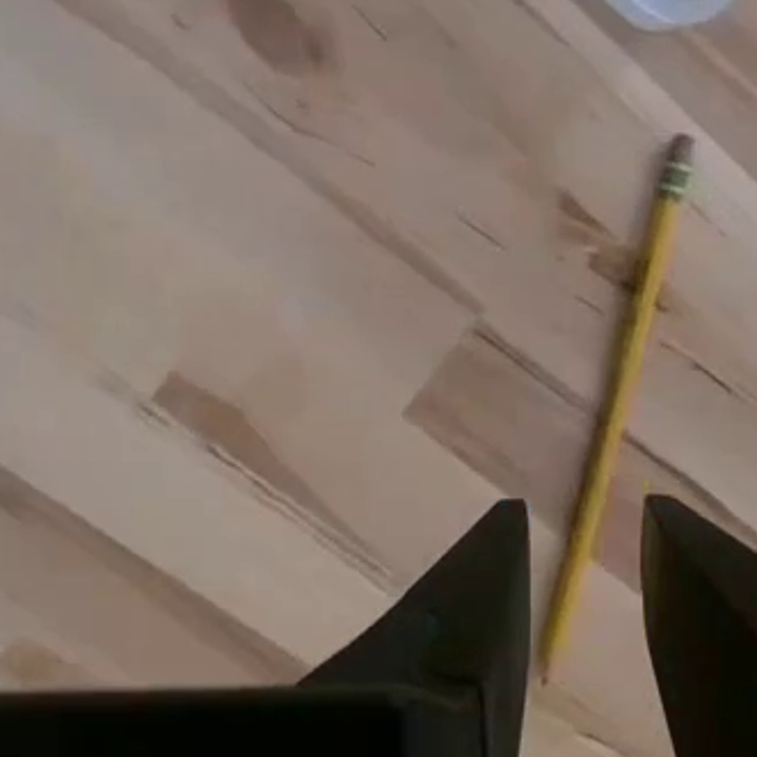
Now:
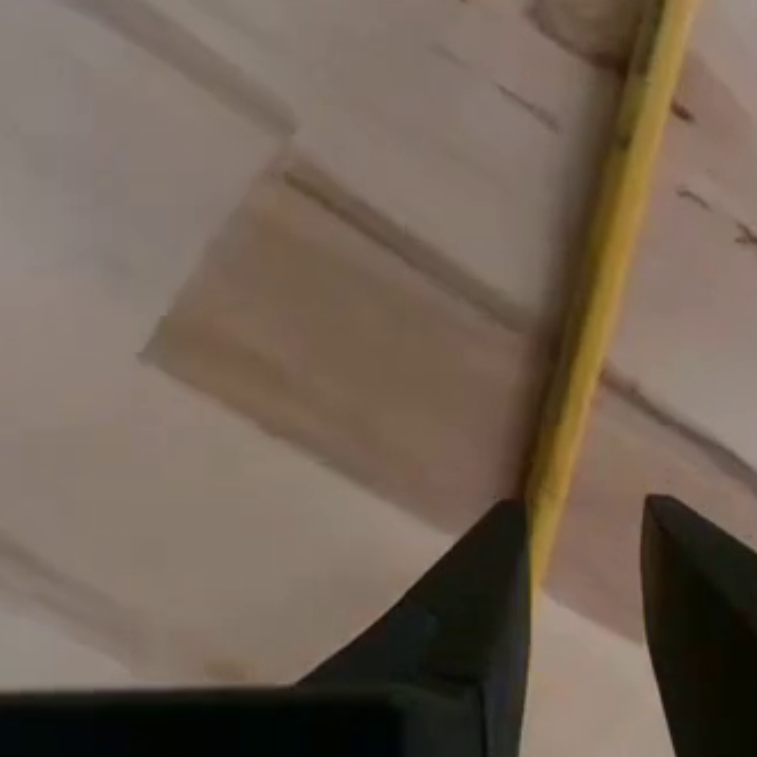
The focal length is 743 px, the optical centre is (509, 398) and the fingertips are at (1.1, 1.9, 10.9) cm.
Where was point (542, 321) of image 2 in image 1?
[595, 406]
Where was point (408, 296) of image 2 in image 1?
[531, 391]
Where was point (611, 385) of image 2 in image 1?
[630, 441]
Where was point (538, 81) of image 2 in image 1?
[594, 293]
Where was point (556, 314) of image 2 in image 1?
[602, 403]
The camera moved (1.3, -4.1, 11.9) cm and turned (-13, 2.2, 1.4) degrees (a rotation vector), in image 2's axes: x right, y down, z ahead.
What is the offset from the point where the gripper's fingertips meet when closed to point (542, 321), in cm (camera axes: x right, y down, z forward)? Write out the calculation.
Match in image 1: (595, 406)
Lens distortion: small
Without the rotation = (595, 406) rotated by (13, -2.2, -1.4) degrees = (566, 233)
Parallax in y = 233 - 321 = -88 px
Pixels from centre = 233 - 398 = -165 px
Depth = (focal length * move down - pixels from centre * move ahead) / parallax = (743 * (-4.1) - (-165) * 11.9) / (-88) = (-3046.3 - (-1963.5)) / (-88) = -1082.8 / (-88) = 12.3 cm
Right of the camera = (x - centre x) * depth / focal length = (542 - 509) * 12.3 / 743 = 0.5 cm
Down from the camera = (y - centre y) * depth / focal length = (321 - 398) * 12.3 / 743 = -1.3 cm
Offset = (right, down, depth) - fingertips = (0.5, -1.3, 12.3) - (1.1, 1.9, 10.9) = (-0.6, -3.2, 1.4) cm
Would the fingertips close on that exact spot? no
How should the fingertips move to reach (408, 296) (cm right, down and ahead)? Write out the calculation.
Match in image 1: (531, 391)
Lens distortion: small
Without the rotation = (531, 391) rotated by (13, -2.2, -1.4) degrees = (500, 219)
Parallax in x = 500 - 408 = 92 px
Pixels from centre = 500 - 509 = -9 px
Depth = (focal length * move right - pixels from centre * move ahead) / parallax = (743 * 1.3 - (-9) * 11.9) / 92 = (965.9 - (-107.1)) / 92 = 1073 / 92 = 11.7 cm
Right of the camera = (x - centre x) * depth / focal length = (408 - 509) * 11.7 / 743 = -1.6 cm
Down from the camera = (y - centre y) * depth / focal length = (296 - 398) * 11.7 / 743 = -1.6 cm
Offset = (right, down, depth) - fingertips = (-1.6, -1.6, 11.7) - (1.1, 1.9, 10.9) = (-2.7, -3.5, 0.8) cm
Would the fingertips close on that exact spot? no
